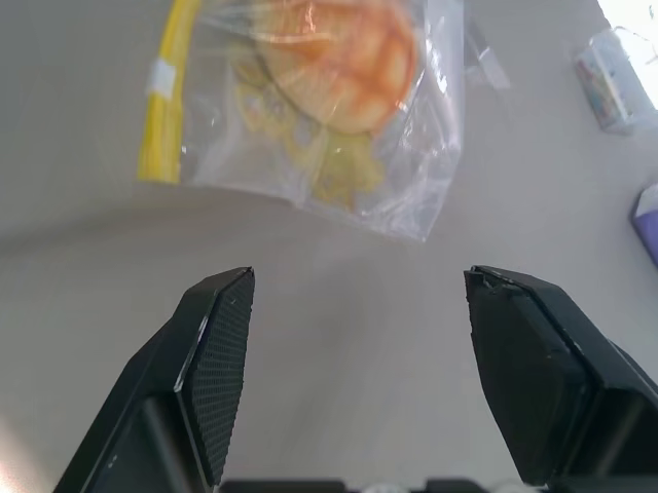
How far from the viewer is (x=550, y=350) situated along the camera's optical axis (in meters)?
0.06

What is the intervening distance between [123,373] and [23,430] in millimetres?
66

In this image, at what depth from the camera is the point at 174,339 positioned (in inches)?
2.64

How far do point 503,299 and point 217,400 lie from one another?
58 mm

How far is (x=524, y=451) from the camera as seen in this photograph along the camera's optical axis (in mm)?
71

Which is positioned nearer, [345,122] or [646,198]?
[345,122]

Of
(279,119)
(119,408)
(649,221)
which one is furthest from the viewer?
(649,221)

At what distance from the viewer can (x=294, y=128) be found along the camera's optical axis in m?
0.16

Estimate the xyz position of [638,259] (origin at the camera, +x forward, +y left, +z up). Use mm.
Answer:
(360, -283, -9)

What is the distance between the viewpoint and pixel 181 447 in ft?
0.21

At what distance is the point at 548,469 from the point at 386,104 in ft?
0.48

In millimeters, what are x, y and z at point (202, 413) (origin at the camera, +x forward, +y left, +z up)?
(65, 20, -27)

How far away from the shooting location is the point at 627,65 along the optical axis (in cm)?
43.4

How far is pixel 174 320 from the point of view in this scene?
0.07 m

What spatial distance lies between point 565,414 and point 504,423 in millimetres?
20

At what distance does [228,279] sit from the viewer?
86mm

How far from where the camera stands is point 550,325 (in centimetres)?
6.9

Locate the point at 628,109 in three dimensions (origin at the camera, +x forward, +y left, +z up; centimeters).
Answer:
(39.5, -30.1, 13.9)

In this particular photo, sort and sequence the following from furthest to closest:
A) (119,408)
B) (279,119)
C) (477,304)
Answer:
(279,119) > (477,304) > (119,408)

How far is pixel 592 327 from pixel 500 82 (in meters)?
0.29

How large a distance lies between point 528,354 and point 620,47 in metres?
0.51

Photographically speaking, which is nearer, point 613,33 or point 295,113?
point 295,113

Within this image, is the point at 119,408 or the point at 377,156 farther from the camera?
the point at 377,156
